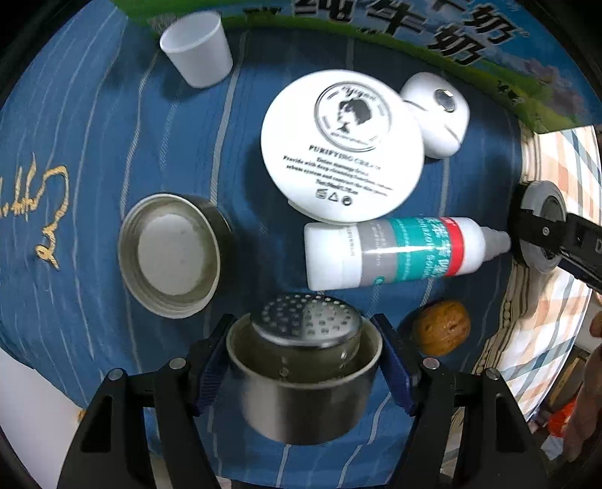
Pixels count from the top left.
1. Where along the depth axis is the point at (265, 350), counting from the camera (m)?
~0.084 metres
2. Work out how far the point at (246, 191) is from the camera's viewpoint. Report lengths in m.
~0.119 metres
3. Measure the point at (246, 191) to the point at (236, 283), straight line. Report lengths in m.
~0.052 metres
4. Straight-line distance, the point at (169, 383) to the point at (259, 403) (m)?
~0.034 metres
